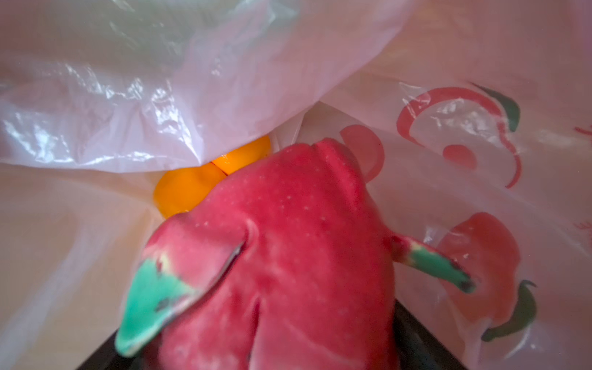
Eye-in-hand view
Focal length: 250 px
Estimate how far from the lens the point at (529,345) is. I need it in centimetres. 16.5 cm.
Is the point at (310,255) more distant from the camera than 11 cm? No.
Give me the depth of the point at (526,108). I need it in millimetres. 221 mm.
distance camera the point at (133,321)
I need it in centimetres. 5.9 cm.
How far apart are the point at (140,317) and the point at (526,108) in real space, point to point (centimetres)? 29.4 cm.
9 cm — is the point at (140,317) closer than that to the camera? Yes.
